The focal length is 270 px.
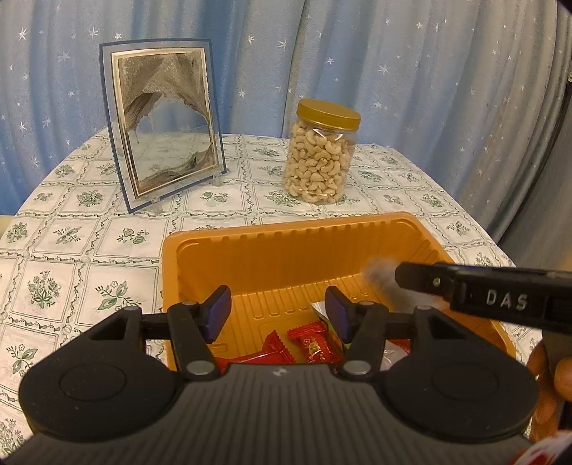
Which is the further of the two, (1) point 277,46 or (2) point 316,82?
(2) point 316,82

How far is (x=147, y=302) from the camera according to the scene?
0.22 metres

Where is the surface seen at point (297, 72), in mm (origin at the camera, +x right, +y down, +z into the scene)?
(43, -351, 539)

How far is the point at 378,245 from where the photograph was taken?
0.28 metres

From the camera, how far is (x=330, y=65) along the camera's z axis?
0.59 meters

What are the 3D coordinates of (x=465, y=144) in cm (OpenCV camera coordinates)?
(62.2, -27.2, 70.3)

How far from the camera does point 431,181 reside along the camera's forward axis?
1.761ft

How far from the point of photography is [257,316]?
0.23 meters

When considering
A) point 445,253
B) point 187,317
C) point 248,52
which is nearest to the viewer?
point 187,317

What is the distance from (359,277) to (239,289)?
134 millimetres

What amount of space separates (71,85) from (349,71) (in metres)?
0.71

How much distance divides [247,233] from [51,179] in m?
0.40

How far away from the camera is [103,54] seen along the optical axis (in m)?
0.21

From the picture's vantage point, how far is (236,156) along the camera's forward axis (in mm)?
482

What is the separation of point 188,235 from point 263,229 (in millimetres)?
65

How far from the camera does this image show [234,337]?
215mm

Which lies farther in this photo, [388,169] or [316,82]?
[316,82]
